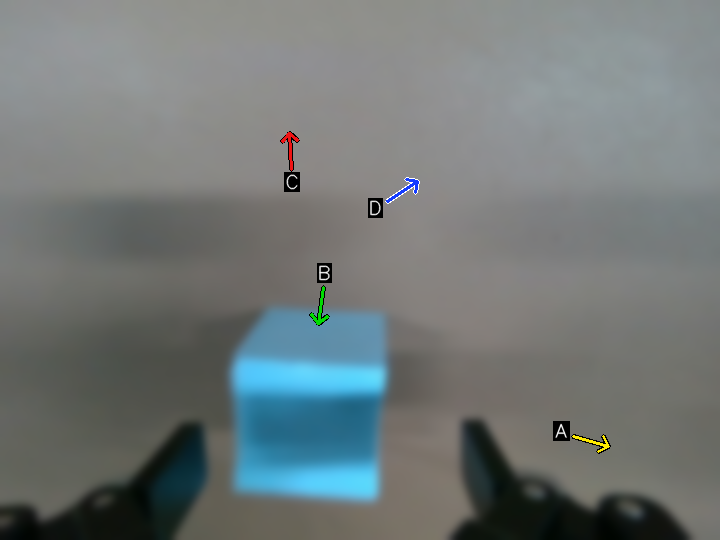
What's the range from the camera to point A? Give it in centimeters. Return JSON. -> {"result_cm": 23.0}
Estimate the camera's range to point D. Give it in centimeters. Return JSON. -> {"result_cm": 19.9}
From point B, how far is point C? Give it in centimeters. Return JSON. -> {"result_cm": 8.6}
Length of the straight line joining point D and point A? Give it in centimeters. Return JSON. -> {"result_cm": 17.3}
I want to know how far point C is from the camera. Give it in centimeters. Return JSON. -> {"result_cm": 19.5}
